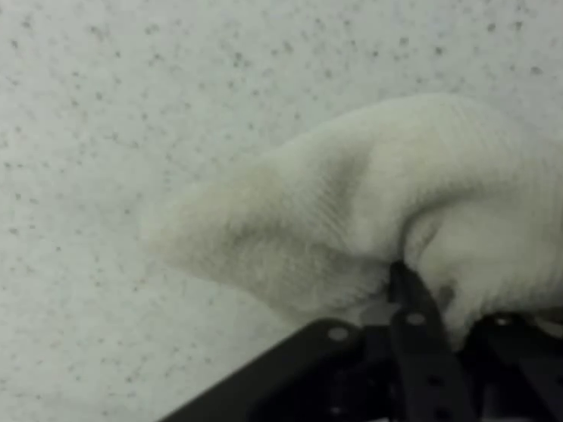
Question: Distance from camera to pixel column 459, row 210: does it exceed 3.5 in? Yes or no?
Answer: yes

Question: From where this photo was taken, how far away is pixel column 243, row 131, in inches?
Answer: 6 in, roughly.

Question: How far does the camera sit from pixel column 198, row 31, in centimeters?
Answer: Roughly 15 cm.

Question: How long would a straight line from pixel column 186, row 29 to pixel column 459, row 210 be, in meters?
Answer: My estimate is 0.09 m.

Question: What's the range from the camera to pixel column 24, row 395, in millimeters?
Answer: I'd say 210 mm.

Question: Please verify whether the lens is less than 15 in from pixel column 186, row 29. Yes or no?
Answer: yes

